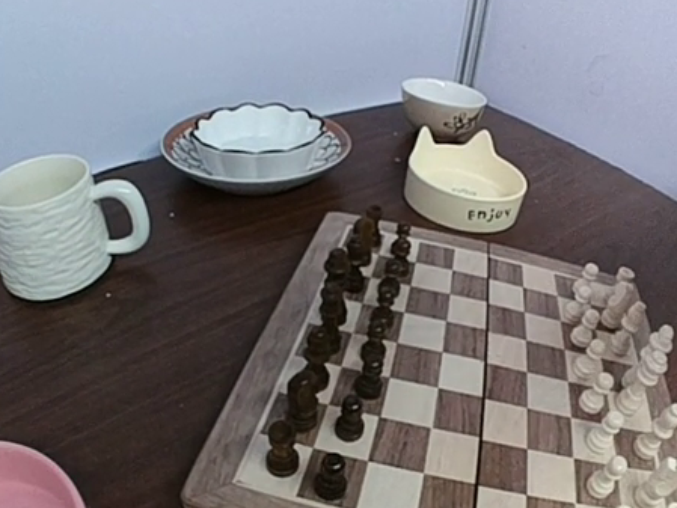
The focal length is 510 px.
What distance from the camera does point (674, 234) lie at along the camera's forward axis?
0.55m

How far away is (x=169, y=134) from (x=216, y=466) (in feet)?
1.30

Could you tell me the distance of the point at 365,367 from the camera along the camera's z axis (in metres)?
0.27

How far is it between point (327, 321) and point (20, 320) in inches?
9.54

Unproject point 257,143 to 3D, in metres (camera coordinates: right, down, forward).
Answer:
(-0.094, -0.129, 0.579)

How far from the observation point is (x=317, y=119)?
547mm

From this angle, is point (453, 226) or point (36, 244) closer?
point (36, 244)

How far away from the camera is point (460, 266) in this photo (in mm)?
397

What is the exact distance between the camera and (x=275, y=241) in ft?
1.47

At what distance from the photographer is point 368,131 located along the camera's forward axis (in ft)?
2.22

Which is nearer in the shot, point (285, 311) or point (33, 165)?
point (285, 311)

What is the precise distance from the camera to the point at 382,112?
0.75 metres

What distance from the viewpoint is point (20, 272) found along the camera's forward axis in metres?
0.34

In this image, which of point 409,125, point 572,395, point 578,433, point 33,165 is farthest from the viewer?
point 409,125

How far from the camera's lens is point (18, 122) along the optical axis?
462 mm

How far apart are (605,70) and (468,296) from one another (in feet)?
1.92

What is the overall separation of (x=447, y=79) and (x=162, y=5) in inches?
22.08

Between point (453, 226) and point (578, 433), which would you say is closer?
point (578, 433)

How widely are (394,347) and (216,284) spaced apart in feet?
0.52

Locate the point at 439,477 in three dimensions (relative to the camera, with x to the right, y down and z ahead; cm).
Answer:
(5.3, 11.5, 24.2)

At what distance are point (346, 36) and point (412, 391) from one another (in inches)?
22.86

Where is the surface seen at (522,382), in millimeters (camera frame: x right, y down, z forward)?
(117, 80, 300)

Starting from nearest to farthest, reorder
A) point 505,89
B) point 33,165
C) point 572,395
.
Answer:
1. point 572,395
2. point 33,165
3. point 505,89
